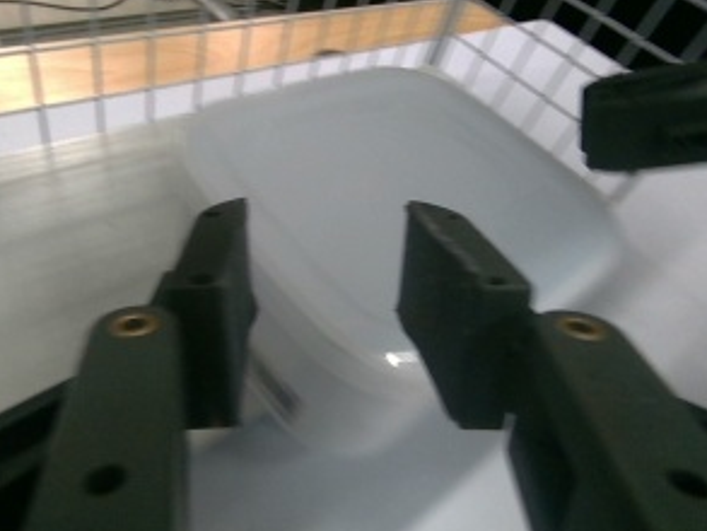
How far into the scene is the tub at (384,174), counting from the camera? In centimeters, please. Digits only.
16.8

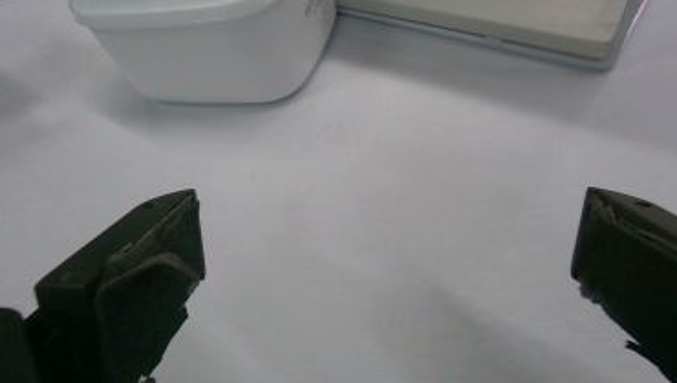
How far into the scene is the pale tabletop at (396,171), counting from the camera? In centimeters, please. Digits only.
17.8

